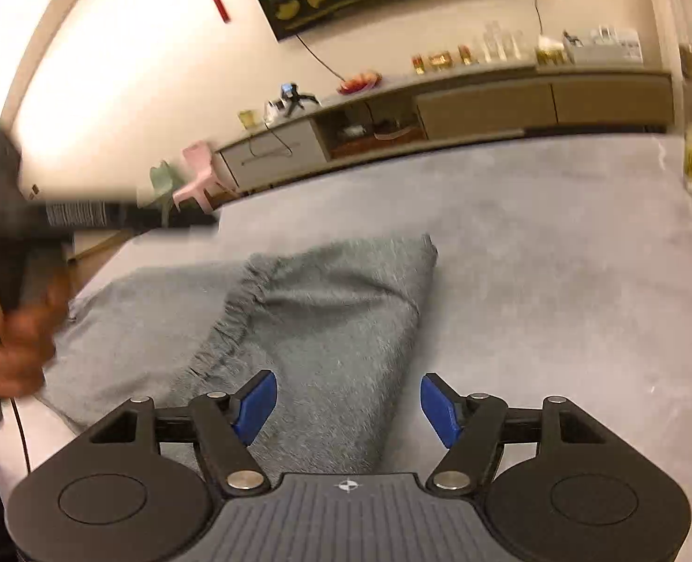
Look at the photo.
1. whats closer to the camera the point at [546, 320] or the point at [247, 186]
The point at [546, 320] sits closer.
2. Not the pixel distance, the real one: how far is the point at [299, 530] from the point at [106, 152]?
Straight line: 3.506 metres.
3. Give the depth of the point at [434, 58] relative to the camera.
Looks like 1.407 metres.
